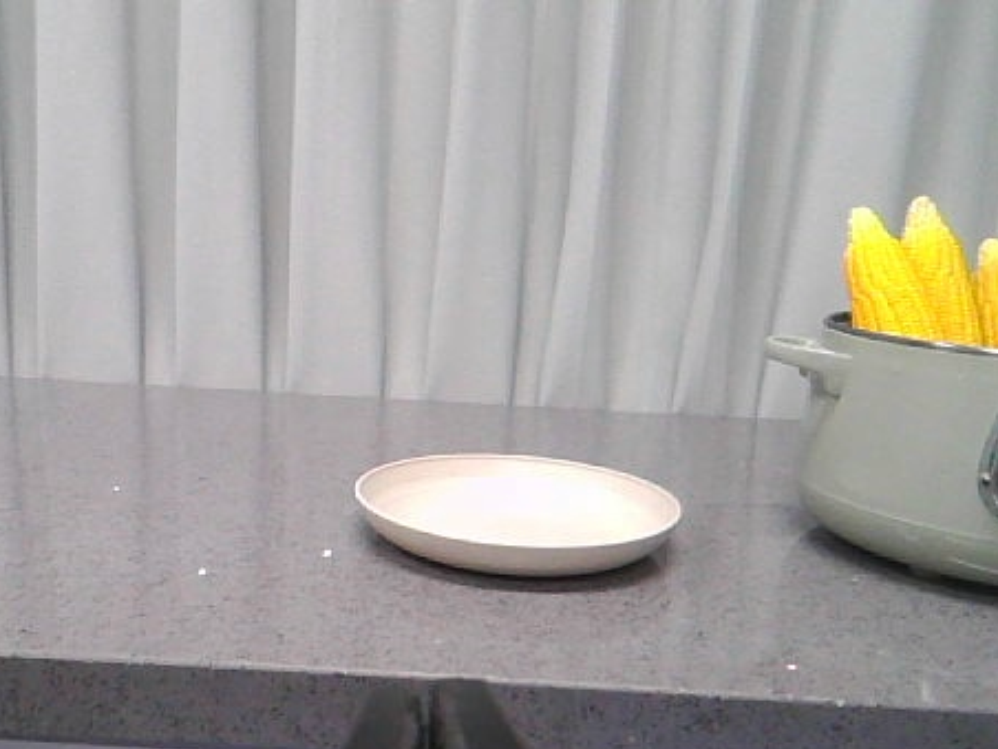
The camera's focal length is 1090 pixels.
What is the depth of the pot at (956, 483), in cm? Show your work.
True span ≈ 12.2 cm
Edge pixels: (942, 572), (978, 348)
Span in pixels = √((978 - 942)² + (572 - 348)²) = 227 px
Distance = focal length · true span / span in pixels = 1090 · 12.2 / 227 = 58.6 cm
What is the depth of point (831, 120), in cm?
101.3
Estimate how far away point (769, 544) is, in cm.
68.3
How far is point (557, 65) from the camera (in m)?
1.024
